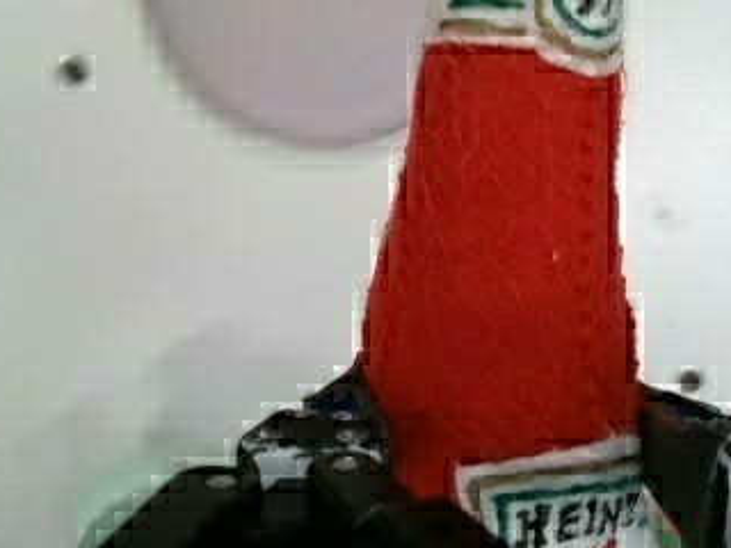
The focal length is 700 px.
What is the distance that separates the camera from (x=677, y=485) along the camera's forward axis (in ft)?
0.45

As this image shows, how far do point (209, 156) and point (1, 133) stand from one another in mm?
132

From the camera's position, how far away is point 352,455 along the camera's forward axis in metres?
0.11

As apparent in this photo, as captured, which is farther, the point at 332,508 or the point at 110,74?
the point at 110,74

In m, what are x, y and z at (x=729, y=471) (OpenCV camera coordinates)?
(0.060, 0.032, 0.118)

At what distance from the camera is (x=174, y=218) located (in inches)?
18.29

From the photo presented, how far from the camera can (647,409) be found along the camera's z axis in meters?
0.14

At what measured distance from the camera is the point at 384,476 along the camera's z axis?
107 millimetres

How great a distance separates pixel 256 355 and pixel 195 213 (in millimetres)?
102

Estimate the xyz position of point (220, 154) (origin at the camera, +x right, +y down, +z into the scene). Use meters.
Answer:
(-0.096, -0.079, 0.464)

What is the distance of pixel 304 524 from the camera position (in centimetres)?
10.4

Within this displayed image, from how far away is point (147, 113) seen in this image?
460 mm

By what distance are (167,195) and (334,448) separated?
378mm

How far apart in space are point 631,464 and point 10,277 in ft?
1.40

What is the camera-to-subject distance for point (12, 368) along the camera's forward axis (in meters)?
0.45

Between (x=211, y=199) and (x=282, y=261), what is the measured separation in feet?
0.20

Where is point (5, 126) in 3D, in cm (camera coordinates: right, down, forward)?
(-23.2, -9.5, 45.1)

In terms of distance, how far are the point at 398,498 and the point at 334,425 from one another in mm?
30

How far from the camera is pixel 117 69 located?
0.46 meters
